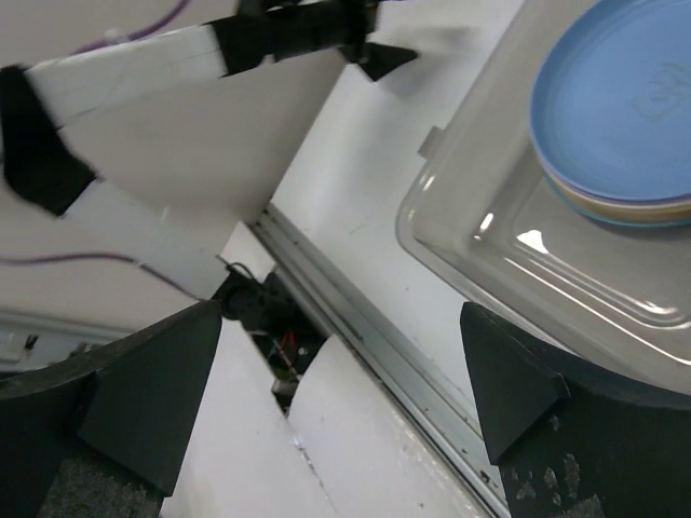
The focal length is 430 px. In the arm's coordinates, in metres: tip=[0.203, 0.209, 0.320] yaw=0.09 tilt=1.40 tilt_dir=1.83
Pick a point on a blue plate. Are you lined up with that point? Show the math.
Blue plate: pixel (610, 103)
Where the gripper would land if it went straight down: (604, 398)
Offset right in the picture ≈ 0.075 m
Offset up in the picture ≈ 0.228 m
Picture right, in the arm's axes = (cos(yaw), sin(yaw)) = (cos(0.09), sin(0.09)) = (0.996, 0.090)
Picture up, in the arm's axes = (-sin(yaw), cos(yaw)) = (-0.090, 0.996)
Move = offset right × picture right + offset up × picture up = 0.075 × (0.996, 0.090) + 0.228 × (-0.090, 0.996) = (0.054, 0.234) m
Goal = tip + move = (0.203, 0.209) + (0.054, 0.234) = (0.257, 0.443) m
Length of the move = √(0.054² + 0.234²) = 0.240 m
Lined up (within 0.02 m)? 0.240 ≥ 0.02, so no
